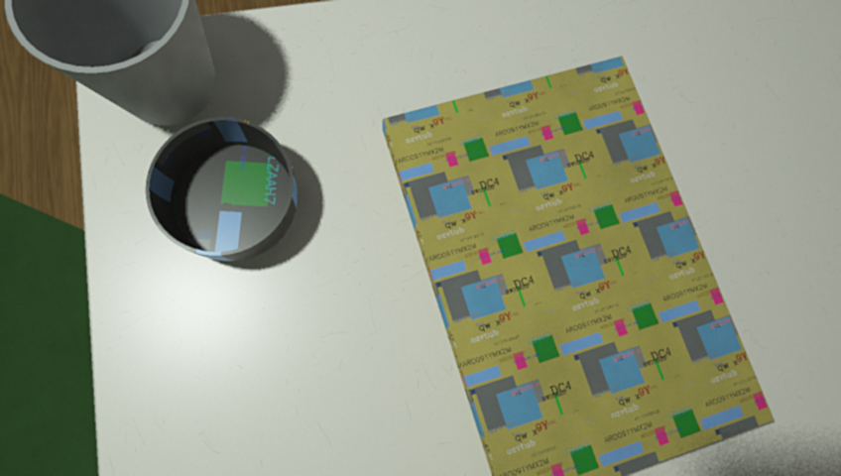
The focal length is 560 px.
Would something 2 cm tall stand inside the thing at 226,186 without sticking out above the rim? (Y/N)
Y
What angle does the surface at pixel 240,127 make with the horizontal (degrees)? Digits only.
87
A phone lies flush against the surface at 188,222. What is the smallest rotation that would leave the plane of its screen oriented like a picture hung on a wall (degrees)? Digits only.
90
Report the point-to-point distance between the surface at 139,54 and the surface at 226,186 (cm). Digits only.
11
